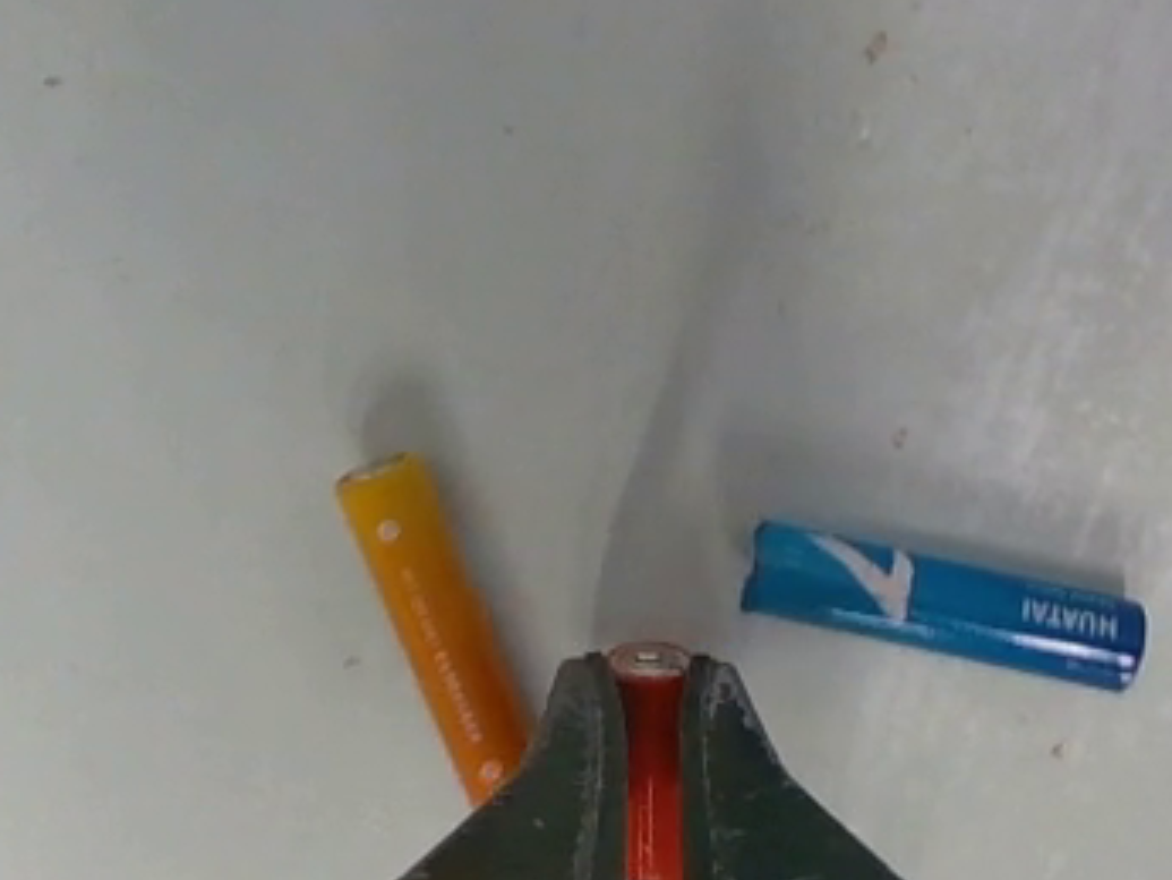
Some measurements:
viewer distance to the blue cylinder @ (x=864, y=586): 14 centimeters
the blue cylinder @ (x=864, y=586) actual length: 4 centimeters
